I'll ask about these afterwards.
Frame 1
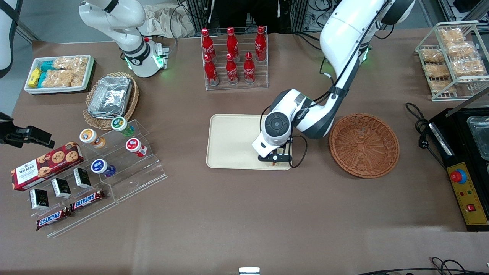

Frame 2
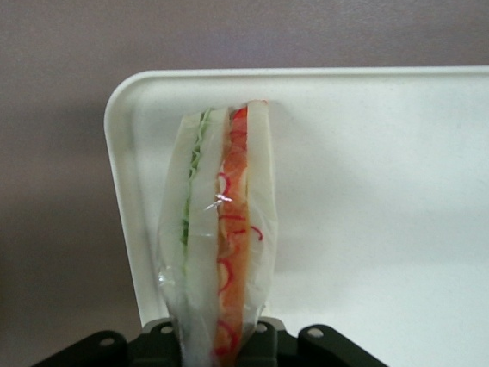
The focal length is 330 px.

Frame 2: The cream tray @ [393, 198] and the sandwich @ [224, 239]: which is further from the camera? the cream tray
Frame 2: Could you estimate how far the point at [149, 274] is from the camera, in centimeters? about 24.5 centimetres
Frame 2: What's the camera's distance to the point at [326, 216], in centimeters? about 21.8 centimetres
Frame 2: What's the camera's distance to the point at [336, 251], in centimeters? about 22.6 centimetres
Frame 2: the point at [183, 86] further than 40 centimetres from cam no
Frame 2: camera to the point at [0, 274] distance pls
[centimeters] about 26.3 centimetres
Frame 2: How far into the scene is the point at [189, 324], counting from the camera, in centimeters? about 10.3 centimetres
